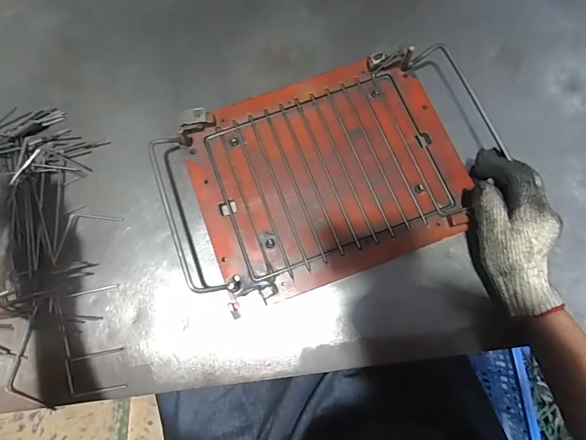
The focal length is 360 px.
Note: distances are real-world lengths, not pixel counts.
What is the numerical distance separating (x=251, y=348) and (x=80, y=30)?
1.628 ft

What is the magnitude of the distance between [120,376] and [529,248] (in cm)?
43.2

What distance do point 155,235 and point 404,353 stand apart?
309 millimetres

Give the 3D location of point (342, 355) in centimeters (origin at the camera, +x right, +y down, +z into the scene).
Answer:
(5.3, 14.7, 39.1)

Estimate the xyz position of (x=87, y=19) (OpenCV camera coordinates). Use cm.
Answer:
(-29.3, -28.7, 51.6)

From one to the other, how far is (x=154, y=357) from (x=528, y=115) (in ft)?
1.717

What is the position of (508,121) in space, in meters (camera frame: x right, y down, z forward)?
(0.267, -0.122, 0.447)

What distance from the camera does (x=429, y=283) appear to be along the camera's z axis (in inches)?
15.79

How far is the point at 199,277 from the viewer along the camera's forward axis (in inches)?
15.98

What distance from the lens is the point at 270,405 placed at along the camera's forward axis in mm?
451

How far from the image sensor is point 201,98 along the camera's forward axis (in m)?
0.462

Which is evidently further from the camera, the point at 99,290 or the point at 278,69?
the point at 278,69

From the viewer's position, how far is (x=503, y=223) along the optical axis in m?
0.351

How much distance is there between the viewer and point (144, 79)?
47.6cm

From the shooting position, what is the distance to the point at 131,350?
39.1 centimetres

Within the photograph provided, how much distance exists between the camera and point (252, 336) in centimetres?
39.4

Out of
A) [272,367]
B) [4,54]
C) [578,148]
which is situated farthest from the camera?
[4,54]

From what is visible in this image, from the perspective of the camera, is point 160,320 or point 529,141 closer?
point 160,320

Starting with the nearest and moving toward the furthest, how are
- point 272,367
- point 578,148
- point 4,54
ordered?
point 272,367
point 578,148
point 4,54

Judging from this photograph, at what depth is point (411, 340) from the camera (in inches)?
15.32

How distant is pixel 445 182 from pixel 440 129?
0.065 m

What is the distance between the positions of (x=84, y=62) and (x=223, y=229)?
318 mm

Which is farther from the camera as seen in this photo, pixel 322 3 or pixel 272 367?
pixel 322 3
